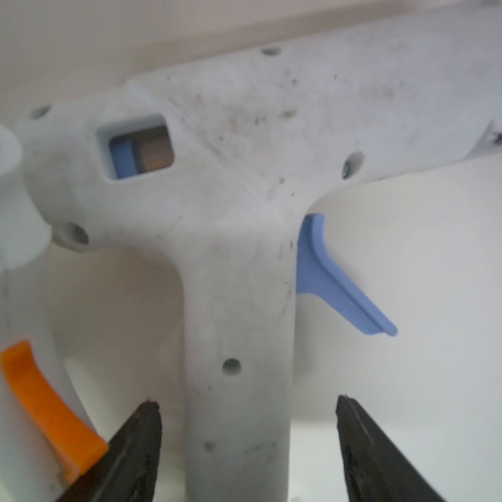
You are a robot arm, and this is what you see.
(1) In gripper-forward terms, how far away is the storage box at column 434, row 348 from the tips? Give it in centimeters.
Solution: 1.9 centimetres
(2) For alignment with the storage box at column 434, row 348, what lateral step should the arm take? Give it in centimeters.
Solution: right: 7.5 centimetres
